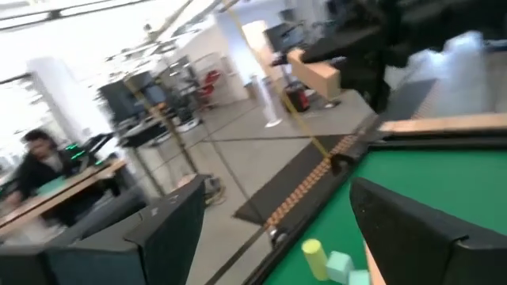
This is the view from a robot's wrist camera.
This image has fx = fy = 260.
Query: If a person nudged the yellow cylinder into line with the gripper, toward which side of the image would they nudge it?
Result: Left.
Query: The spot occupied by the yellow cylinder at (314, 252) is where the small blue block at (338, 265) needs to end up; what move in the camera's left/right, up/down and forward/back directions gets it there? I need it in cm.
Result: 3.6 cm left, then 1.8 cm up, then 0.3 cm forward.
